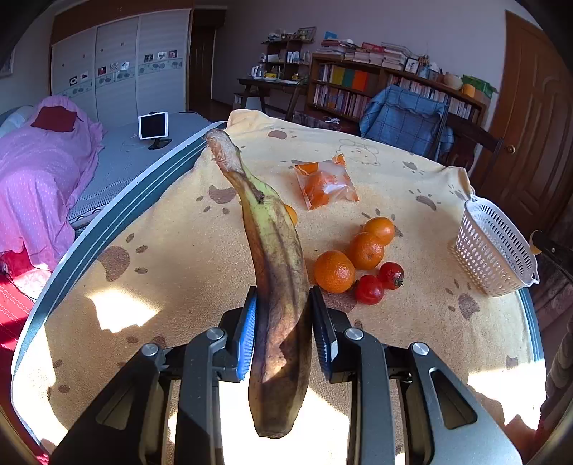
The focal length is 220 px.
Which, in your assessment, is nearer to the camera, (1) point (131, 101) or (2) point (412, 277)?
(2) point (412, 277)

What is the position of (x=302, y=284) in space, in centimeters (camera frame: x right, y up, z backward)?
(0.9, -2.4, -10.7)

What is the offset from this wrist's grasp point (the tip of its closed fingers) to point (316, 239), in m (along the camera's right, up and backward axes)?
(0.038, 0.031, -0.127)

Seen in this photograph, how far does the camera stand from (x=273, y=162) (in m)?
0.364

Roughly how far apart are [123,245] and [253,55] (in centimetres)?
387.1

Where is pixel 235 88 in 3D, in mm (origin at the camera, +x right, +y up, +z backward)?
(-925, 2806, -3419)

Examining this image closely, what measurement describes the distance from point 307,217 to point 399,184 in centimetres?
22.9

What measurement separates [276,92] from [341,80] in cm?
133.7

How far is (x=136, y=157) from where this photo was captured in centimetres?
109.0

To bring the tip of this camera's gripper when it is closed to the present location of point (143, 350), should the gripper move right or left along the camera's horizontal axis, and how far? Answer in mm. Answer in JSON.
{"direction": "left", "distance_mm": 51}

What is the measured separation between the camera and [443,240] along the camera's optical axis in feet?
0.941

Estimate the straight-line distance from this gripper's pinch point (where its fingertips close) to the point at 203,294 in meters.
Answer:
0.096

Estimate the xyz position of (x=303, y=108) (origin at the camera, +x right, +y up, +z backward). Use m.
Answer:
(0.200, 1.344, -2.029)

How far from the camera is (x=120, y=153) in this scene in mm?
1136

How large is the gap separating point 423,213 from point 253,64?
12.335 ft

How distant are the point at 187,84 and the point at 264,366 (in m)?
3.927

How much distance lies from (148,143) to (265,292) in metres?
1.653

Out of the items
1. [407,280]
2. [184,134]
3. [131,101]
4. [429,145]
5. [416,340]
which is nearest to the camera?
[416,340]

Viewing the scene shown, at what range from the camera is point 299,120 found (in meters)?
1.716

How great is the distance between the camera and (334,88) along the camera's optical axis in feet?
5.566

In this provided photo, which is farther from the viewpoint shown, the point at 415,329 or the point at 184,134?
the point at 184,134

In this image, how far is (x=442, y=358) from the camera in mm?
157

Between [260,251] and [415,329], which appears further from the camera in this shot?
[415,329]

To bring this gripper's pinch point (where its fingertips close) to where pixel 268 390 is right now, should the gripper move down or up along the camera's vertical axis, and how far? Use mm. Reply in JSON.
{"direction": "down", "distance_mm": 35}

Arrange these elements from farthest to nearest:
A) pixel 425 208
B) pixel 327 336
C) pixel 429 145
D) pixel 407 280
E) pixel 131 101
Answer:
1. pixel 131 101
2. pixel 429 145
3. pixel 425 208
4. pixel 407 280
5. pixel 327 336

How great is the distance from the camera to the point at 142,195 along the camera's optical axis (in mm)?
290

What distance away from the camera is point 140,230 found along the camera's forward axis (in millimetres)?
220
